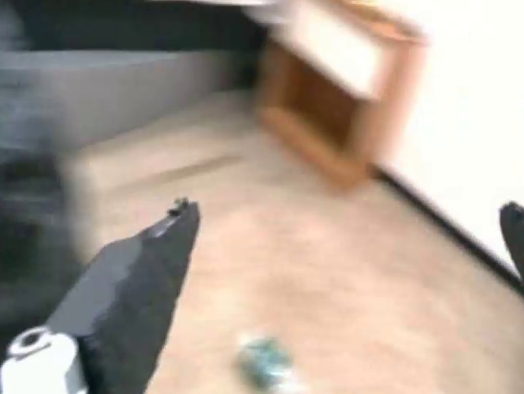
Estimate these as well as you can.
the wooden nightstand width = 0.55 meters
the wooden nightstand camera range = 1.21 meters
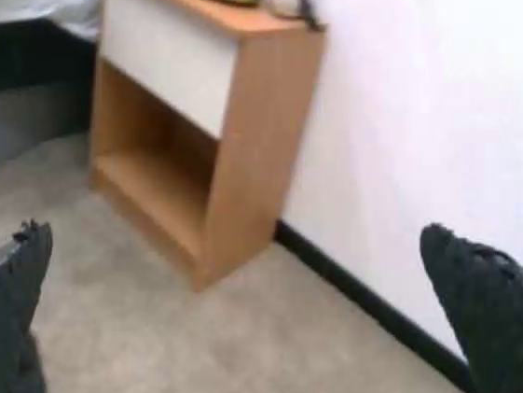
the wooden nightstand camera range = 0.86 meters
